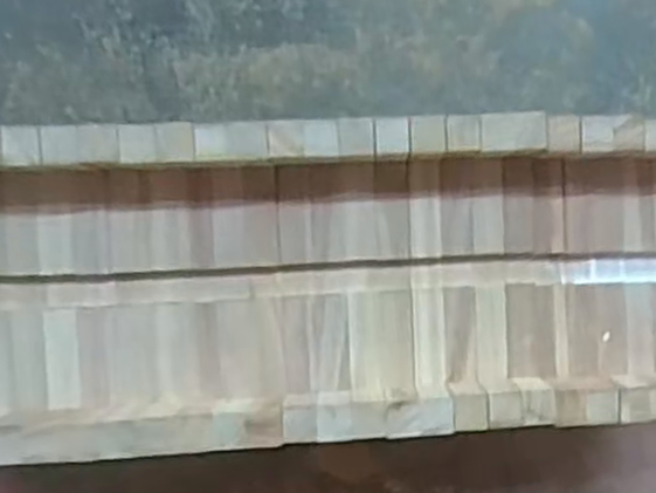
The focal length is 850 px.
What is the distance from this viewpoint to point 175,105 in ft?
1.888

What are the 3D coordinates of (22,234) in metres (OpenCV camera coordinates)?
(-0.153, -0.005, 0.469)

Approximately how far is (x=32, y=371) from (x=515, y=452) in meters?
0.313

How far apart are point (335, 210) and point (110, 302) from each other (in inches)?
5.07

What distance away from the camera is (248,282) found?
1.568 feet

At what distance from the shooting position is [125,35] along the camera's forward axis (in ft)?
1.882

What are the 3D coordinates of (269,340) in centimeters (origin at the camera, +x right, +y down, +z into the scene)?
(-2.9, 5.1, 46.9)

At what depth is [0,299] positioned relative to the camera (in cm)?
47.5

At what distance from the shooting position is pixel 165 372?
18.48 inches

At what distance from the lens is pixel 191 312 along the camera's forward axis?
1.552 ft

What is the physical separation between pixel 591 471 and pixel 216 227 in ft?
1.036

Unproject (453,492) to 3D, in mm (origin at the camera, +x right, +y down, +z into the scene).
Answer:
(88, 170, 572)

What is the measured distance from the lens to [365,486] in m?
0.572

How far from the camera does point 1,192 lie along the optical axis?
18.51 inches

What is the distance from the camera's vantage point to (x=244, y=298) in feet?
1.564
